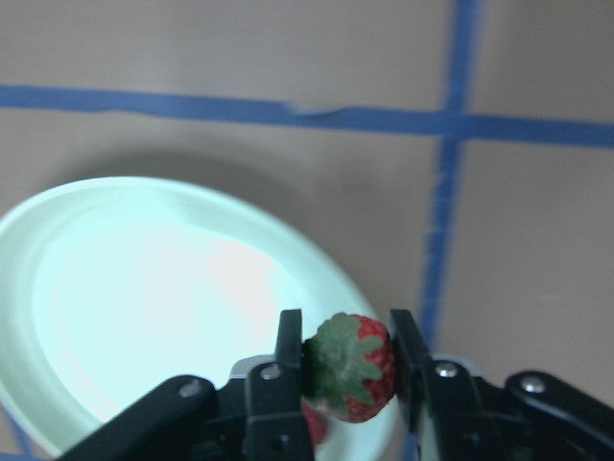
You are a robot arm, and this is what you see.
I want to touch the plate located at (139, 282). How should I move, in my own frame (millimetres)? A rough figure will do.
left 97 mm, up 1 mm and forward 55 mm
